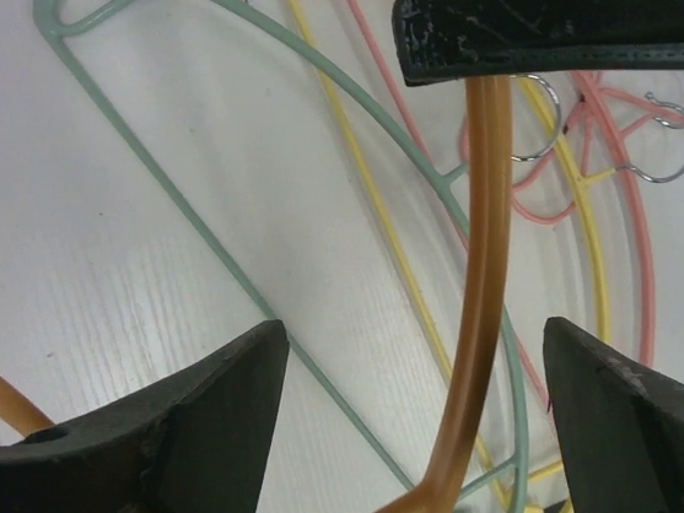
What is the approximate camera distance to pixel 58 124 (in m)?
0.27

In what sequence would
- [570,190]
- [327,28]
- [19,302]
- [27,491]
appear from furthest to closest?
[570,190], [327,28], [19,302], [27,491]

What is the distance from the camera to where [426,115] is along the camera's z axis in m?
0.30

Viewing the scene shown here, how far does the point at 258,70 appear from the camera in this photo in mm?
288

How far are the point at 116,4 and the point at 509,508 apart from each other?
0.35 meters

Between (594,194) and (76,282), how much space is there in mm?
297

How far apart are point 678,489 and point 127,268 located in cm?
26.2

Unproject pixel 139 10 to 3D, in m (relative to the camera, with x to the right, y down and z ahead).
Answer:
(-0.098, -0.121, 0.279)

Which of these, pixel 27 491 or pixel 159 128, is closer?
pixel 27 491

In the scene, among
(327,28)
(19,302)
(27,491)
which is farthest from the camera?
(327,28)

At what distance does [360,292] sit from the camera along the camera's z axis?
0.30 metres

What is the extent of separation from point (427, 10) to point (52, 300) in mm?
250

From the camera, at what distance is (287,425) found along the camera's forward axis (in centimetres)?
29.2

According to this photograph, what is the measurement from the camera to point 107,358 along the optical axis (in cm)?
27.8

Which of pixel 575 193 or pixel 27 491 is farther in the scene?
pixel 575 193

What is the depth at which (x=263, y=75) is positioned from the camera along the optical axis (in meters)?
0.29

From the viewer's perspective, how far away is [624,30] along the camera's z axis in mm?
66

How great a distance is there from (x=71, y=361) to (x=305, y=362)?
111 mm

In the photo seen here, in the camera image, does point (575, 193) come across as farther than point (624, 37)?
Yes

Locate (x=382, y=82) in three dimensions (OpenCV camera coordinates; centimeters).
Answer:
(2.4, -9.8, 29.9)

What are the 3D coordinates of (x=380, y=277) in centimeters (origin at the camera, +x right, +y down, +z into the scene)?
(2.2, 1.2, 29.9)

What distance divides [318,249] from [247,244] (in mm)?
37

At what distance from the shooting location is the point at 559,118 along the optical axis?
313 mm
